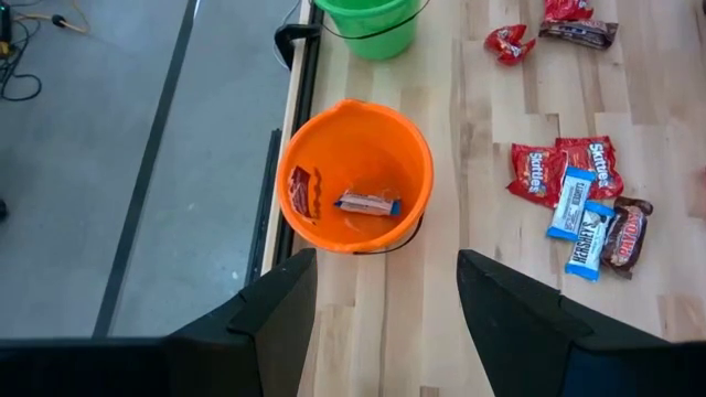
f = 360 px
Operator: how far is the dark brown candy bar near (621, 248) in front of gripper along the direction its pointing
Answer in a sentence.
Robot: For the fingertips to be even with the dark brown candy bar near (621, 248), the arm must advance 27.1 cm.
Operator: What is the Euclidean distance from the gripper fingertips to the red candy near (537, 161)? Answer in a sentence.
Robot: The gap between the jaw tips and the red candy near (537, 161) is about 42.5 cm.
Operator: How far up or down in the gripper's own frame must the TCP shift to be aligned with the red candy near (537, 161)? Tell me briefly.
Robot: Go 5.3 cm down.
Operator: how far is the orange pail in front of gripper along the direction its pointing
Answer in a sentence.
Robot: Along the gripper's pointing direction, the orange pail lies ahead of the fingertips by 36.6 cm.
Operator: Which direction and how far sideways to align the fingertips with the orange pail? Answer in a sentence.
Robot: The TCP must translate sideways to align with the orange pail, by 1.1 cm left.
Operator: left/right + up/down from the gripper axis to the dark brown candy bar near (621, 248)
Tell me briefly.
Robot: It's 29.6 cm right and 13.5 cm down.
